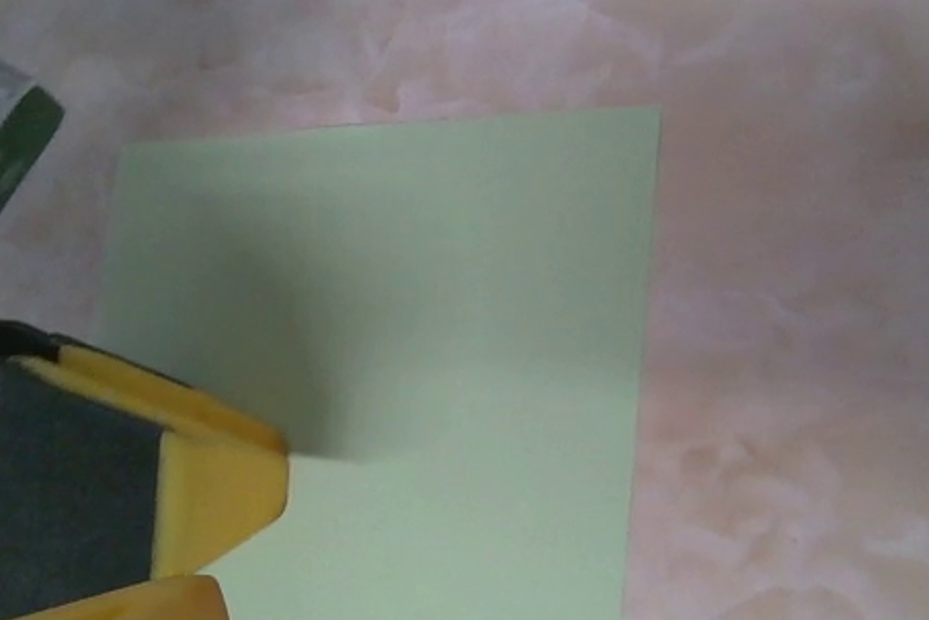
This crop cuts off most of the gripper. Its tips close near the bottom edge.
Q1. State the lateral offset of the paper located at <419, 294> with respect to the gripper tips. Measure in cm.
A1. Measured left/right from the fingertips, the paper located at <419, 294> sits 4.4 cm left.

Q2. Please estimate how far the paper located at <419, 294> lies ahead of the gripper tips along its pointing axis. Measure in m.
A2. To be level with the paper located at <419, 294>, the gripper must still advance 0.132 m.

